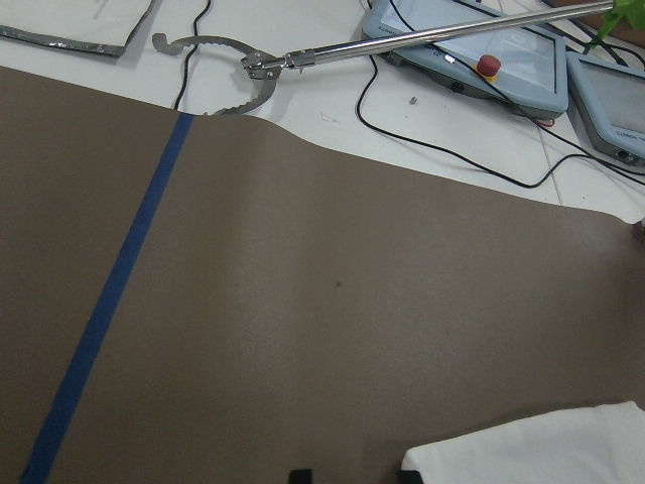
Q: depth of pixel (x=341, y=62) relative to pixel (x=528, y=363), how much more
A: about 33.2 cm
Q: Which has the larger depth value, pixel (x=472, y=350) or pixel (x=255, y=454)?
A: pixel (x=472, y=350)
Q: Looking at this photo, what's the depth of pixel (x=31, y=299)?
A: about 23.1 cm
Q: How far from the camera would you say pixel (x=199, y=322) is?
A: about 24.5 cm
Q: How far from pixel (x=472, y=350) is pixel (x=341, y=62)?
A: about 45.6 cm
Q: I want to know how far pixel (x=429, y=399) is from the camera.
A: about 25.2 cm
